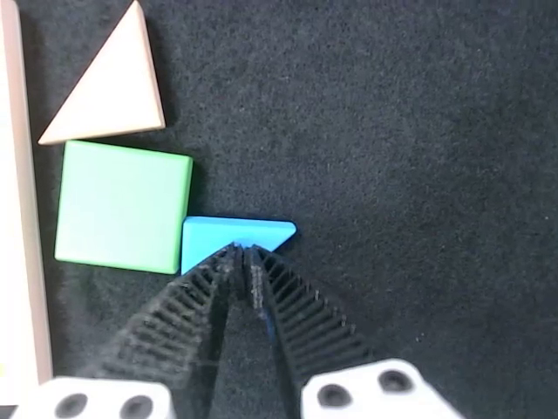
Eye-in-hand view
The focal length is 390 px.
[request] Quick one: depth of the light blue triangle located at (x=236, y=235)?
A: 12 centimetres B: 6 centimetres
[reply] A
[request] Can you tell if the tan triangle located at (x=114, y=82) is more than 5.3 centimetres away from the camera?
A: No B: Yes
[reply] B
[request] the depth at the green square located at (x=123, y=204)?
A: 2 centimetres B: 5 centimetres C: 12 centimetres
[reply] C
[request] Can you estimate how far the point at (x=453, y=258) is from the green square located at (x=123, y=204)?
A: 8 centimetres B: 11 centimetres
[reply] B
